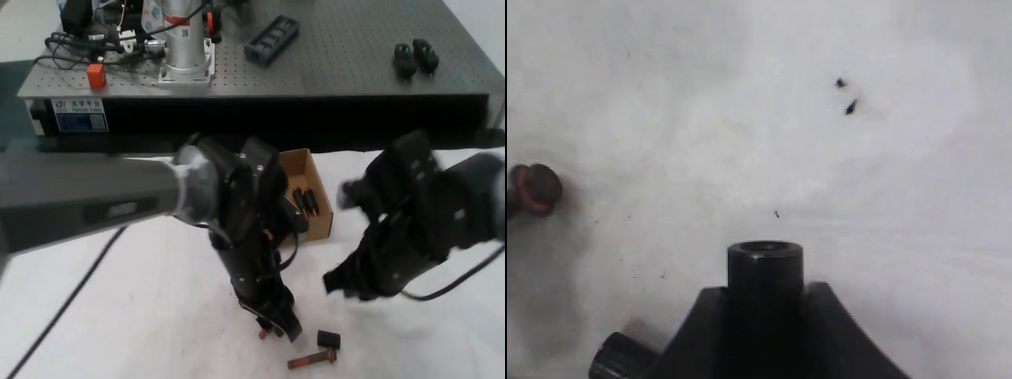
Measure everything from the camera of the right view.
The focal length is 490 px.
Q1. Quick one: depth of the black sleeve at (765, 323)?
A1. 10.4 cm

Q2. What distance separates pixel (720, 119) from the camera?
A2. 20.3 cm

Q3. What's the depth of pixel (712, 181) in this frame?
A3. 20.2 cm

